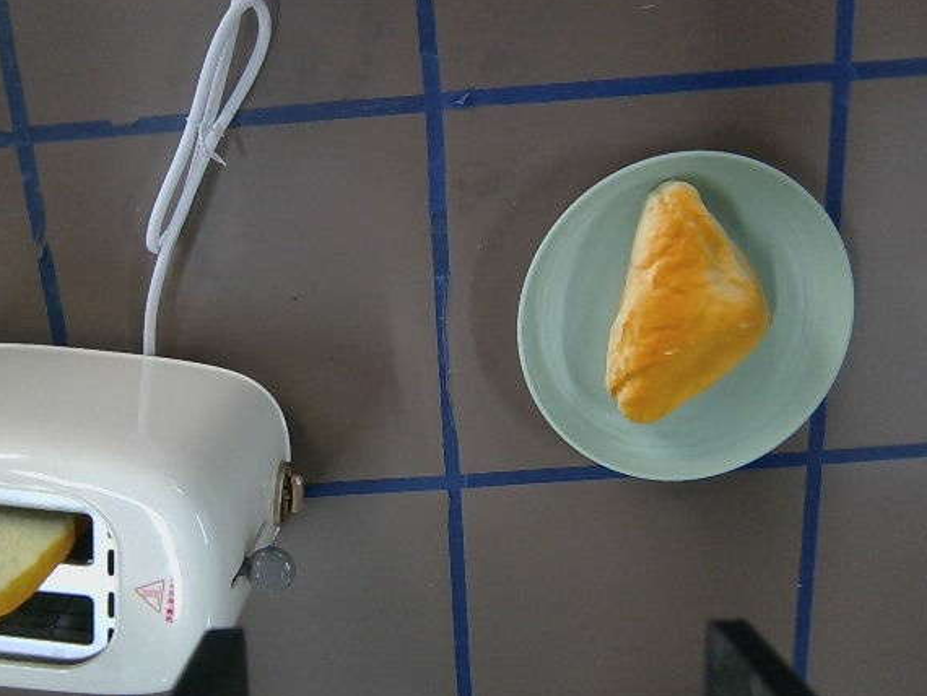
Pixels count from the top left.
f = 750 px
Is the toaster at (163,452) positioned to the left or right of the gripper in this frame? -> left
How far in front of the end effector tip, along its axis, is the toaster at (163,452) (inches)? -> 7.7in
